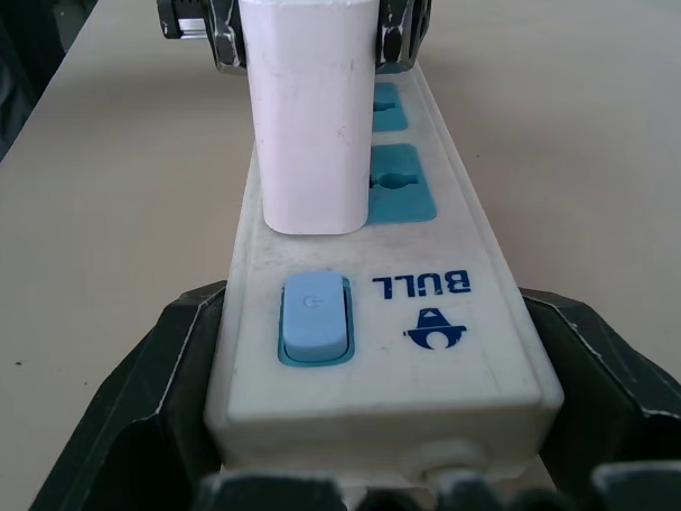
how far is the power strip near column 406, row 324 from point column 523, row 389 in real life
(Unit: inches)
Answer:
0.8
Please tell me the depth of point column 339, row 170 as seen from the camera. (Unit: inches)
Answer:
3.5
Distance of the power strip near column 406, row 324 from camera < 2 inches? Return a boolean.
Answer:
False
I want to know how far point column 451, row 333 is from the camera. (Unit: inches)
Answer:
3.0
